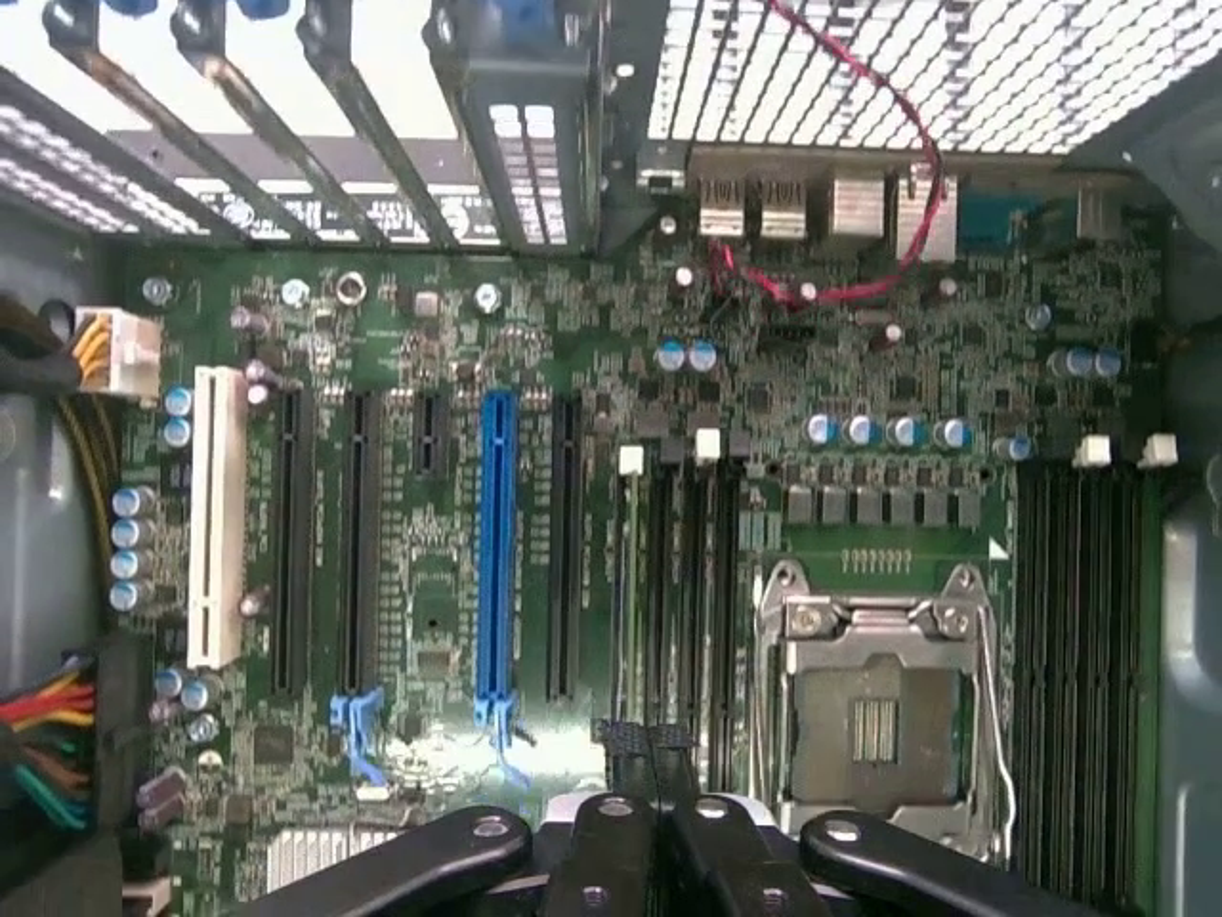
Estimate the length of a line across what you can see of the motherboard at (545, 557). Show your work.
Real span ≈ 27.3 cm
Opposite edges: (114, 586), (1014, 527)
Apparent span = √((1014 − 114)² + (586 − 527)²) = 902 px
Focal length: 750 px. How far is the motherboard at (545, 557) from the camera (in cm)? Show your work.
Distance = focal length × real span / apparent span = 750 × 27.3 / 902 = 22.7 cm
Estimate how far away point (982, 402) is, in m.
0.23
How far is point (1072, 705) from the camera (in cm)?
23.1
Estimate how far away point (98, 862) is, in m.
0.20
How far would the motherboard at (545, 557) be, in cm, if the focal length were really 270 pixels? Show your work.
Distance = focal length × real span / apparent span = 270 × 27.3 / 902 = 8.2 cm
